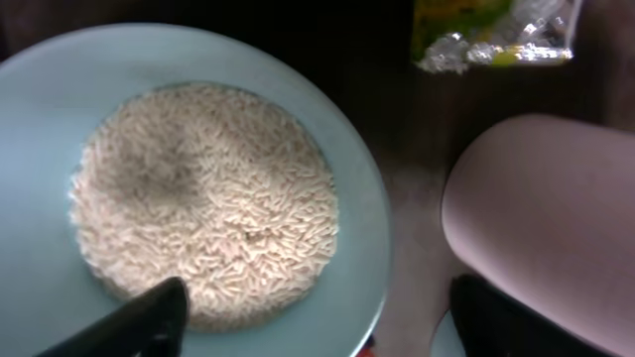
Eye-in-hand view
Q: Suppose the image is mirrored so that its left and right trade places. Is the rice @ (203, 197) then on the left or right side?
A: right
Q: Would shifting the gripper slightly leftward, as seen by the camera, bring it nearer to the rice @ (203, 197)?
A: yes
Q: Sorting detections by x descending, would the pale-blue bowl @ (75, 74) come after or before an object sitting exactly at the image centre?
A: after
